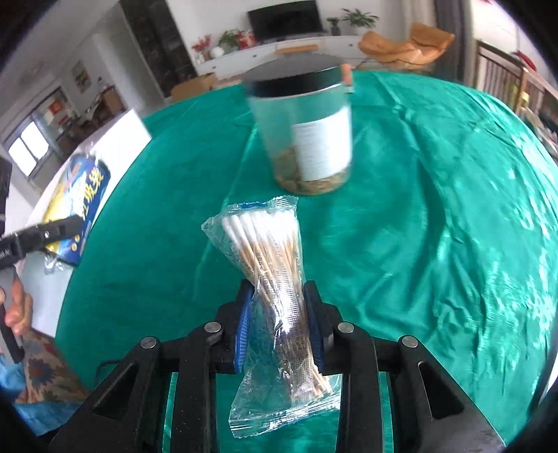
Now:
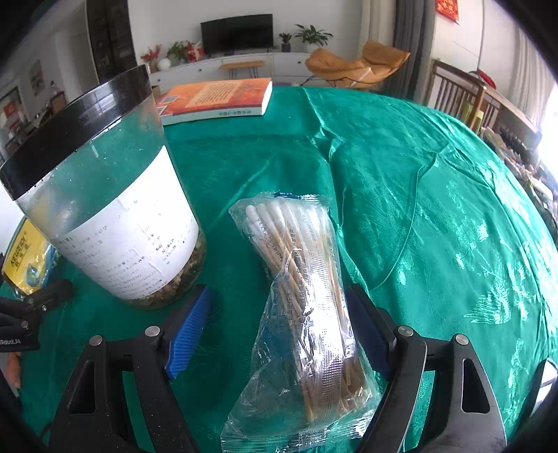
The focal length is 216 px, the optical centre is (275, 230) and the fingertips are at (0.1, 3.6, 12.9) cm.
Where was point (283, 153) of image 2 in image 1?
[379, 117]
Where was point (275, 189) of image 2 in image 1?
[379, 137]
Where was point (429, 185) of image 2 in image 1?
[473, 143]
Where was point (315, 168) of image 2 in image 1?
[401, 127]
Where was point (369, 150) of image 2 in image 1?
[431, 118]
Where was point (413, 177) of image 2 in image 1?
[460, 136]
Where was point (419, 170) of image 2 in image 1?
[464, 132]
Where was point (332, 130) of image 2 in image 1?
[404, 104]
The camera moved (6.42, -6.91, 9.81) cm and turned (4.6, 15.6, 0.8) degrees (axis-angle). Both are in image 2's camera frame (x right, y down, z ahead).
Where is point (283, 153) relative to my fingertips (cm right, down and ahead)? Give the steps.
Same point in image 1: (379, 117)
Lens distortion: too large to triangulate
Estimated depth ≈ 20.9 cm
Right of the camera ≈ 0.8 cm
Down from the camera ≈ -7.8 cm
Offset = (right, down, depth) - fingertips = (0.8, -7.8, 20.9) - (0.1, 3.6, 12.9) = (0.7, -11.4, 8.0) cm
Between the fingers? no
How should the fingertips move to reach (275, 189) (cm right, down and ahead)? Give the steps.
Same point in image 1: (379, 137)
Lens distortion: too large to triangulate
Estimated depth ≈ 17.5 cm
Right of the camera = (x - centre x) · depth / focal length = (275 - 275) · 17.5 / 216 = 0.0 cm
Down from the camera = (y - centre y) · depth / focal length = (189 - 230) · 17.5 / 216 = -3.3 cm
Offset = (right, down, depth) - fingertips = (0.0, -3.3, 17.5) - (0.1, 3.6, 12.9) = (-0.1, -6.9, 4.6) cm
Between the fingers? no
